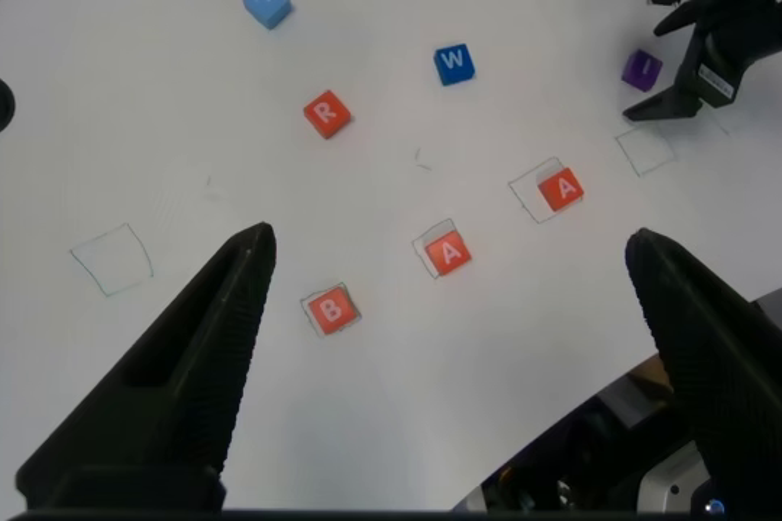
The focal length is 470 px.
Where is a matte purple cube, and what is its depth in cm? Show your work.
Pixel: (643, 65)
Opposite edges: (634, 86), (649, 55)
Span in the image = √((649 - 634)² + (86 - 55)²) = 34 px
True span ≈ 3.3 cm
Depth = focal length · true span / span in the image = 470 · 3.3 / 34 = 45.6 cm
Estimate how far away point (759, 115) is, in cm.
48.8
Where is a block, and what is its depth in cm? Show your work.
Pixel: (328, 115)
Opposite edges: (316, 100), (340, 129)
Span in the image = √((340 - 316)² + (129 - 100)²) = 38 px
True span ≈ 3.2 cm
Depth = focal length · true span / span in the image = 470 · 3.2 / 38 = 39.6 cm
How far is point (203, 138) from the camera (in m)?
0.406
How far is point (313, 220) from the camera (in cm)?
41.0
